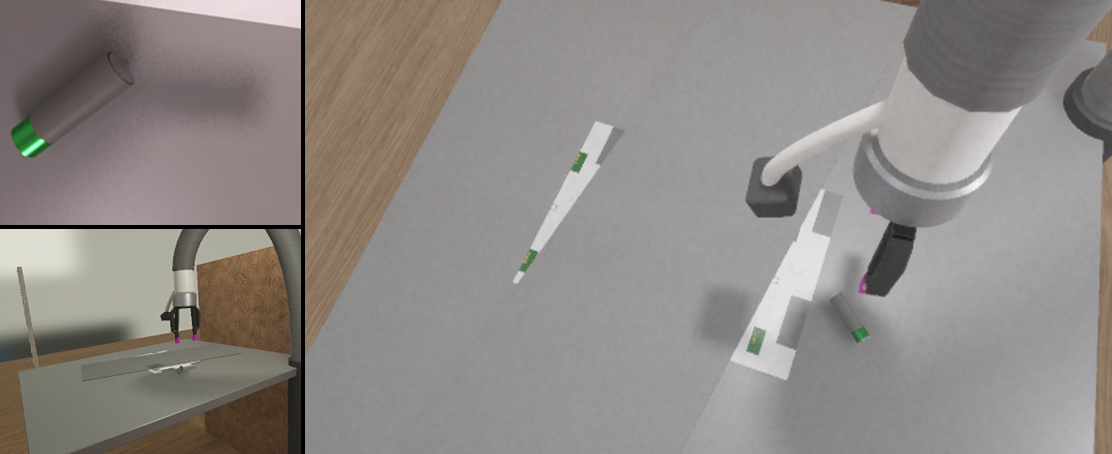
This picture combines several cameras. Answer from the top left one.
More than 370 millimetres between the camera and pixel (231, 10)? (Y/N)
N
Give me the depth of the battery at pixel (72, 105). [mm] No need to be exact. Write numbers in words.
one hundred eighty-one millimetres
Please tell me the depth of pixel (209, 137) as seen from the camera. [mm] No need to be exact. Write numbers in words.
two hundred two millimetres
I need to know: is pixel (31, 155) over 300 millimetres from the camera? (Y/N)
N
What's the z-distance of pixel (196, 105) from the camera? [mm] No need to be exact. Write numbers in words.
one hundred ninety-five millimetres
